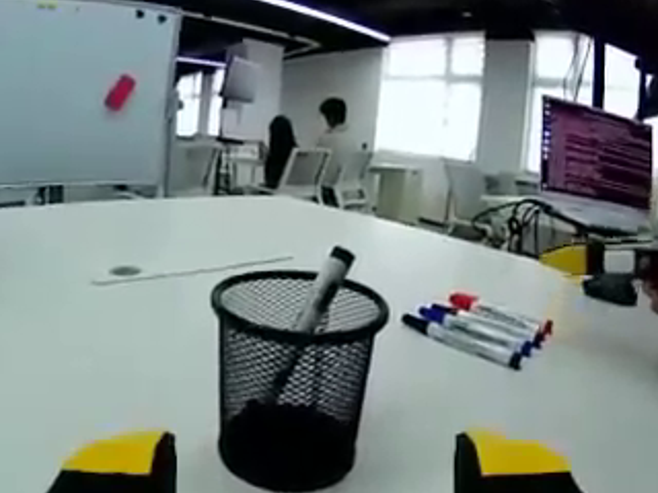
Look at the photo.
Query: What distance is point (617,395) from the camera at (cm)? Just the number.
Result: 32
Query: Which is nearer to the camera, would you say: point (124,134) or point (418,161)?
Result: point (124,134)
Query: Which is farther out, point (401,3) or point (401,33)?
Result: point (401,33)
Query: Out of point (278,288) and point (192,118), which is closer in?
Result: point (278,288)
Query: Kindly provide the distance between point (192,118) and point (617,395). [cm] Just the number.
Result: 529
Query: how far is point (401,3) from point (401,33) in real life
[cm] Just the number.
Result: 98
